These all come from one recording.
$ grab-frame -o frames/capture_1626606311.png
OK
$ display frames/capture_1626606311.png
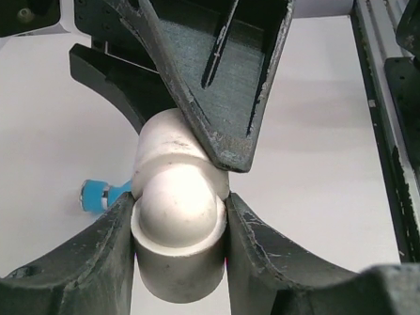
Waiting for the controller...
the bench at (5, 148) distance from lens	0.536 m
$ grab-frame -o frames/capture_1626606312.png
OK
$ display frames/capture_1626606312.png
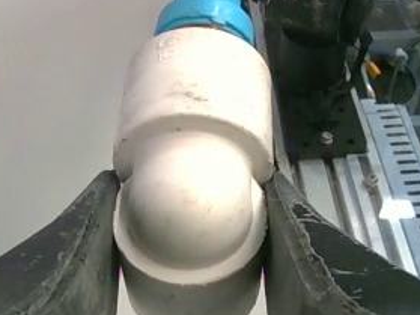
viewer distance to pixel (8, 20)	0.669 m
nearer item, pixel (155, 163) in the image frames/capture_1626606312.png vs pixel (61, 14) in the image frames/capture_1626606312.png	pixel (155, 163) in the image frames/capture_1626606312.png
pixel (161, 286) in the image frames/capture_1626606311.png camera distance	0.123 m
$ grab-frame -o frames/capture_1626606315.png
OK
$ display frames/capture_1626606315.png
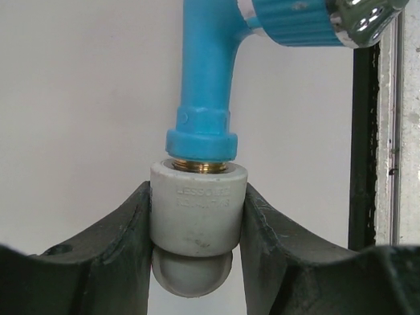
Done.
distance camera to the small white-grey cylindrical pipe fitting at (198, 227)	0.108 m
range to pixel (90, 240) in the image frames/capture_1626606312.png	0.102 m
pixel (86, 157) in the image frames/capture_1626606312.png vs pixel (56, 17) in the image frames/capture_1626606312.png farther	pixel (56, 17) in the image frames/capture_1626606312.png
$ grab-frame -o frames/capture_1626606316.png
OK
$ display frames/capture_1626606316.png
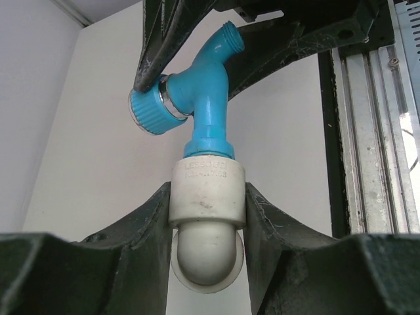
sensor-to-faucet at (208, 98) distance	0.135 m
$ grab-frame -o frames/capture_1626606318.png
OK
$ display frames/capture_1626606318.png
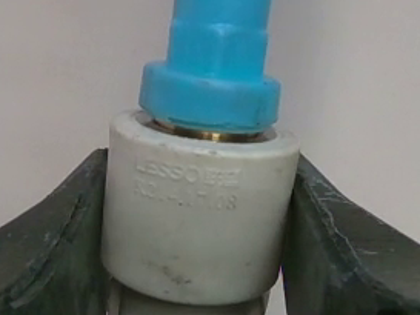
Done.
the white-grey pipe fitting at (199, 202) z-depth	0.110 m
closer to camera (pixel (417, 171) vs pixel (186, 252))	pixel (186, 252)
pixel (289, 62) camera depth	0.397 m
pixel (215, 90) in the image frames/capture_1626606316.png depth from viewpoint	0.137 m
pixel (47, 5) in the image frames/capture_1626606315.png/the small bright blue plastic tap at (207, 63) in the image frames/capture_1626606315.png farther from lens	pixel (47, 5) in the image frames/capture_1626606315.png
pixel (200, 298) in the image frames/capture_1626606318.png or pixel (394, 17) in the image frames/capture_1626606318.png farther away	pixel (394, 17) in the image frames/capture_1626606318.png
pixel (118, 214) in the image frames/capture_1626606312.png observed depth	0.127 m
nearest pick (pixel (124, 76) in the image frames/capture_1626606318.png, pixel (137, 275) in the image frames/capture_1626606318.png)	pixel (137, 275) in the image frames/capture_1626606318.png
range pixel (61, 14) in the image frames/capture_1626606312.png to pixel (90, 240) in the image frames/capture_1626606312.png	0.619 m
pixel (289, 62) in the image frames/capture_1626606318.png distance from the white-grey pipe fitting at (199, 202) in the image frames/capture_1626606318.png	0.301 m
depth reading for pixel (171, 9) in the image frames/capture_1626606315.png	0.374 m
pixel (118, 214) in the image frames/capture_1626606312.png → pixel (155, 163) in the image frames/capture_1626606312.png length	0.015 m
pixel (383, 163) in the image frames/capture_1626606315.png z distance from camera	0.292 m
